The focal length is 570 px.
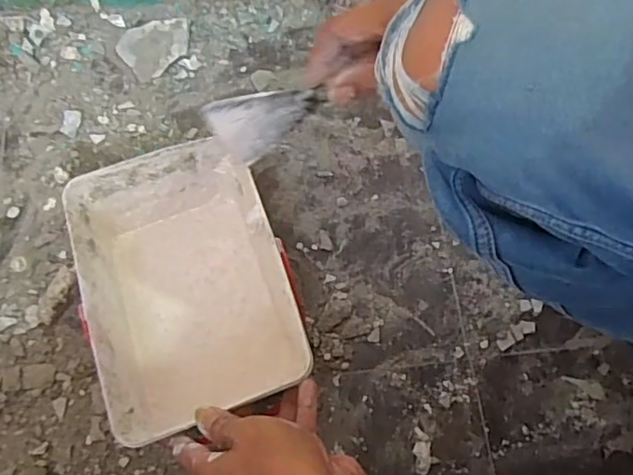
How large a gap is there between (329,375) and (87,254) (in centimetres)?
26.1

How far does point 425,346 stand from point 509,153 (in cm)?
38.1

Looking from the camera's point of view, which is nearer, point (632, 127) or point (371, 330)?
point (632, 127)

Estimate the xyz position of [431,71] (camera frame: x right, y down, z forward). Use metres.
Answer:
(0.050, -0.073, 0.252)

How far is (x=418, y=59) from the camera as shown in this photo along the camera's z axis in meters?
0.259

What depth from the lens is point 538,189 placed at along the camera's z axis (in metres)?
0.271

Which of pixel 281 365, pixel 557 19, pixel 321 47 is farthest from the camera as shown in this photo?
pixel 281 365

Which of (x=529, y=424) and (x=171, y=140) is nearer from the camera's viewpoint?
(x=529, y=424)

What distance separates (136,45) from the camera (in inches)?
28.17

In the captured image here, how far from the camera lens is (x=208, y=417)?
435 millimetres

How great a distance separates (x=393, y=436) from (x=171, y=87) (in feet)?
1.575

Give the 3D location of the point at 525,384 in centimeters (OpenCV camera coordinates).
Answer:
(21.5, 15.1, 59.1)

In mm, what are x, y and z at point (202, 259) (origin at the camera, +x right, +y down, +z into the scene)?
(-121, 23, 608)

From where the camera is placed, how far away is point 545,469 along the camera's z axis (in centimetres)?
55.8

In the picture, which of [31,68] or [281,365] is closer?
[281,365]

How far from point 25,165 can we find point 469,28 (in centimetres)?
58.0

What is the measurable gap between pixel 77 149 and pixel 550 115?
565mm

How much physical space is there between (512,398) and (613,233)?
1.145ft

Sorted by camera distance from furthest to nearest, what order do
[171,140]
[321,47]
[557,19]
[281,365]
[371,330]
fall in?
[171,140]
[371,330]
[281,365]
[321,47]
[557,19]

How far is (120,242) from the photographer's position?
0.612 meters

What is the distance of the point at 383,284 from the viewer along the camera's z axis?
0.625m

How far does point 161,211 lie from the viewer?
23.90 inches

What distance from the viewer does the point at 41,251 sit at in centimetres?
62.5
